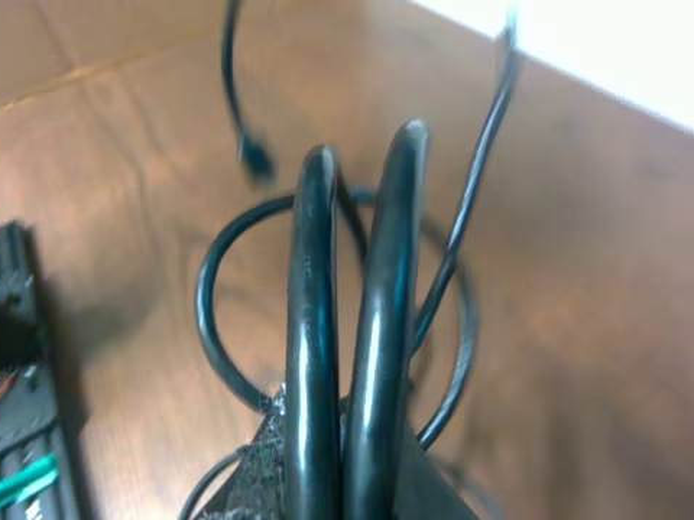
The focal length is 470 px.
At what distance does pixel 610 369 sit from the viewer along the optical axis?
0.393 metres

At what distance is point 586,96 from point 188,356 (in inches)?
23.17

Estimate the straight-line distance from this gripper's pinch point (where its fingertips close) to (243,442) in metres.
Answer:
0.318

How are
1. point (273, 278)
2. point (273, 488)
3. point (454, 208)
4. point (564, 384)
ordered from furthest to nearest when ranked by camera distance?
point (454, 208), point (273, 278), point (564, 384), point (273, 488)

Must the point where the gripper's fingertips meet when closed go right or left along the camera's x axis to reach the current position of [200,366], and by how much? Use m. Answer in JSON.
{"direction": "left", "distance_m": 0.131}

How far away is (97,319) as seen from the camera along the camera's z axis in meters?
0.472

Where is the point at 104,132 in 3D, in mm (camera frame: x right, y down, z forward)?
(-371, -196, 695)

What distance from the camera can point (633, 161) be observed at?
544 mm

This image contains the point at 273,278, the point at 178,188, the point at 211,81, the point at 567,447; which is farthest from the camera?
the point at 211,81

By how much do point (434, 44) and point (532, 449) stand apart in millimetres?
628

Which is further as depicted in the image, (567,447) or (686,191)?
(686,191)

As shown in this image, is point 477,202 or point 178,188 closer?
point 477,202

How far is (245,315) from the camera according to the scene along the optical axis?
0.459 m

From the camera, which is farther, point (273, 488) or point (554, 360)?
point (554, 360)

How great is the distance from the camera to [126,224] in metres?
0.558

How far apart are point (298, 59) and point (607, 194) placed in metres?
0.512

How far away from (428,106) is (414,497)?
0.644m

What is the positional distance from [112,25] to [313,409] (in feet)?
3.097

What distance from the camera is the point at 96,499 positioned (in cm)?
36.2

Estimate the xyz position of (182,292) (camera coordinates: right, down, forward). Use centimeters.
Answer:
(-17.3, 3.4, 48.5)

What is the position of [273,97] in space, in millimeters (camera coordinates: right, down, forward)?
(-111, -246, 703)

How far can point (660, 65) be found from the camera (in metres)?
0.577

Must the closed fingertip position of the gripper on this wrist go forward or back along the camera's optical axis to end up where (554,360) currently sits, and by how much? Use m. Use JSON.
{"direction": "forward", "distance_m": 0.307}

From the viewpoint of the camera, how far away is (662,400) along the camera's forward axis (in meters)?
0.374

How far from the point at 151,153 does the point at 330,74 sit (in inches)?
11.75

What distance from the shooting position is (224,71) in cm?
76.7

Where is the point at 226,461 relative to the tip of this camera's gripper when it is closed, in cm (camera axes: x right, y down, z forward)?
(-9.2, 12.8, 27.6)
